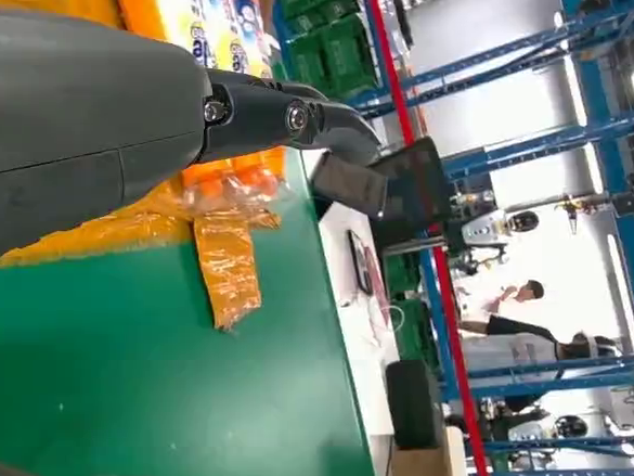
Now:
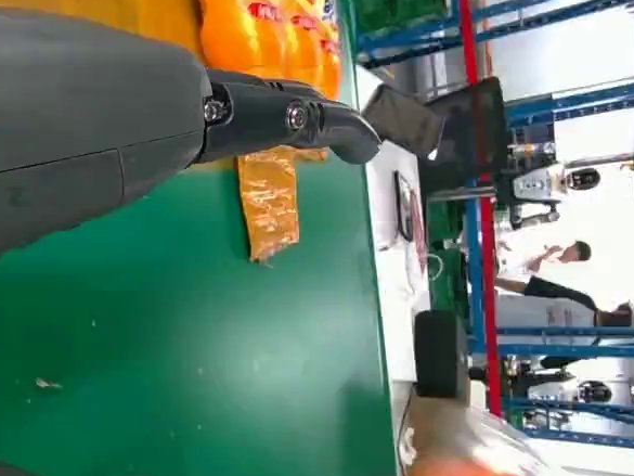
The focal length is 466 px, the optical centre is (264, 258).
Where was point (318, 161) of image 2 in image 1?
[272, 227]
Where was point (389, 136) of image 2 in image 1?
[338, 197]
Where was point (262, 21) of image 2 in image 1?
hidden
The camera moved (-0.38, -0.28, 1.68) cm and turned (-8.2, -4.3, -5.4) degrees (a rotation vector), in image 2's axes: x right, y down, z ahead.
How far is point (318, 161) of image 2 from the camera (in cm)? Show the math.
Match in image 1: (272, 227)
Lens distortion: small
Corrected for the turn = (272, 227) rotated by (8.2, 4.3, 5.4) degrees = (314, 161)
Parallax in x = 314 - 318 = -4 px, too small to triangulate
Depth by eye ~ 68.9 cm
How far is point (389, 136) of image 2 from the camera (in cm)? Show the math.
Match in image 1: (338, 197)
Lens distortion: small
Corrected for the turn = (338, 197) rotated by (8.2, 4.3, 5.4) degrees = (386, 135)
Parallax in x = 386 - 389 = -3 px, too small to triangulate
Depth by eye ~ 91.6 cm
